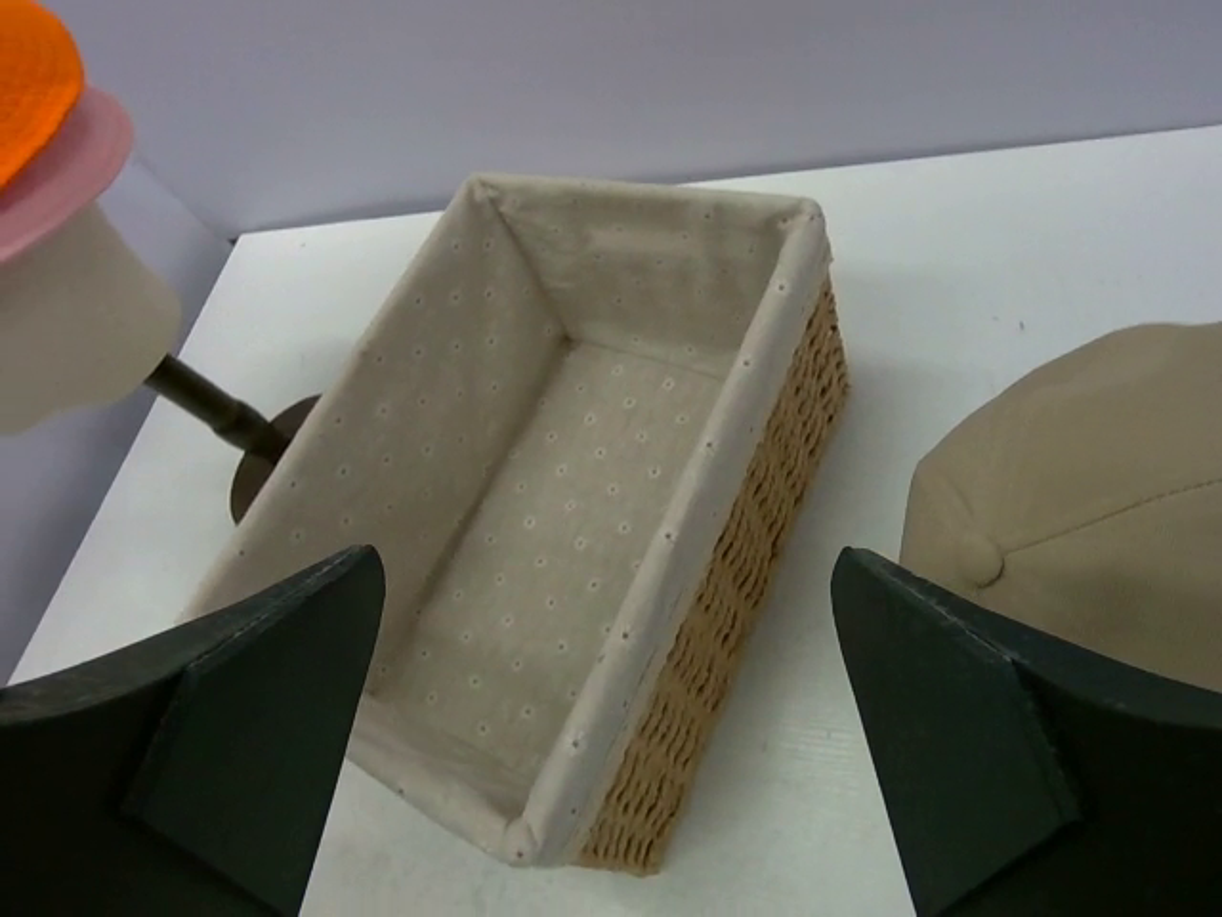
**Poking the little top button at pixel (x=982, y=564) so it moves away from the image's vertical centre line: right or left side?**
left

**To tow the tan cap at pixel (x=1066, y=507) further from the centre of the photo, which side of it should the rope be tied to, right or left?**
right

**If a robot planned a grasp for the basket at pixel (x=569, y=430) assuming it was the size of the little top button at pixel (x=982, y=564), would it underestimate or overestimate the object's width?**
underestimate

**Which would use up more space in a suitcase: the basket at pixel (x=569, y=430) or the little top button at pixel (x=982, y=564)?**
the basket

